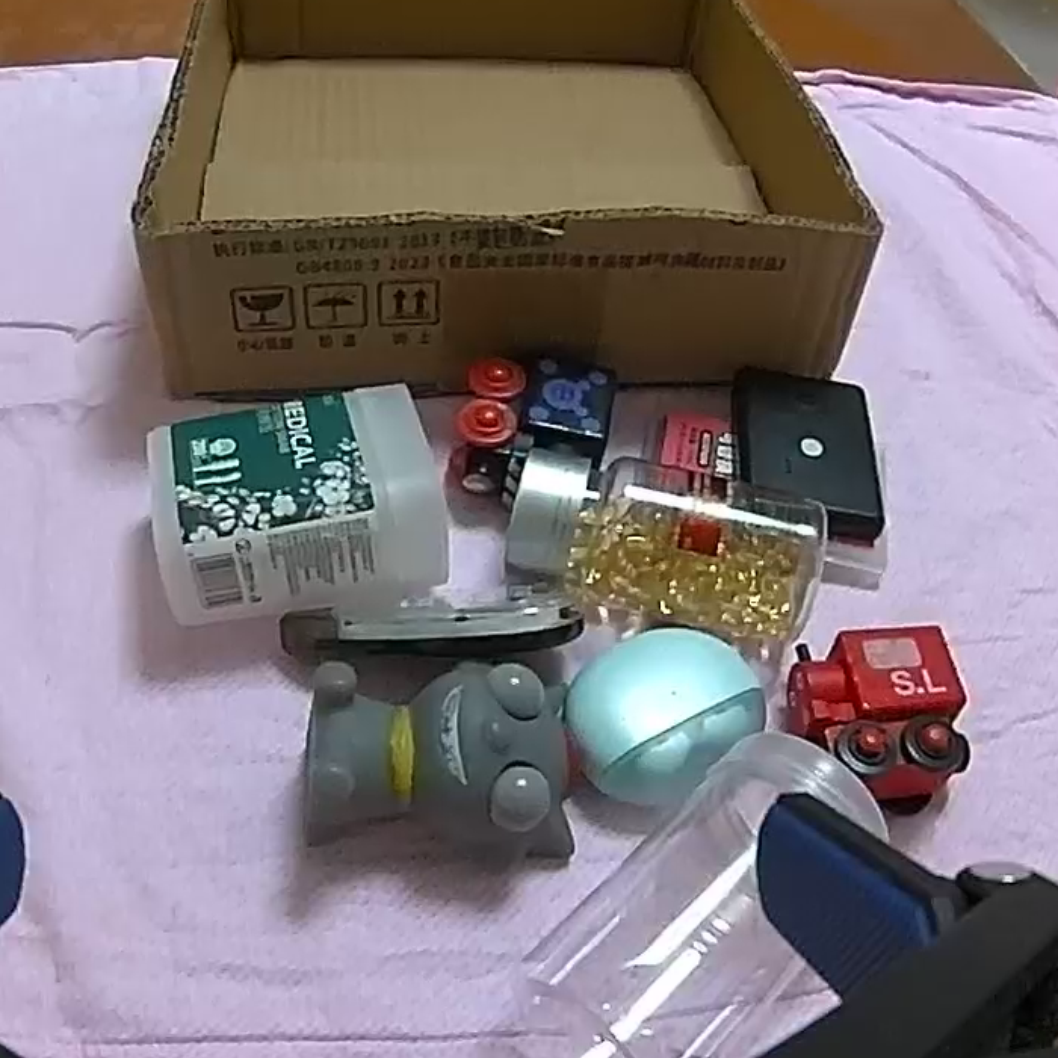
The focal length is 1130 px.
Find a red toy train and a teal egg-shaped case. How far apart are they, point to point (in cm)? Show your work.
Red toy train: pixel (883, 700), depth ≈ 29.2 cm
Teal egg-shaped case: pixel (662, 712), depth ≈ 29.7 cm
Gap in the image plane ≈ 6.4 cm
Depth gap = 29.7 - 29.2 = 0.5 cm
Total distance = √(gap in the image plane² + depth gap²) = √(6.4² + 0.5²) = 6.4 cm
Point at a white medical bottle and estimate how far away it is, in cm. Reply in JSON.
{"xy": [290, 504], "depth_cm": 31.3}
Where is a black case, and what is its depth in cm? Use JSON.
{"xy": [806, 442], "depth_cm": 36.5}
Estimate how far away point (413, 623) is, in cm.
31.4
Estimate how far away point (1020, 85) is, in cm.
59.6
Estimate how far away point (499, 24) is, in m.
0.53
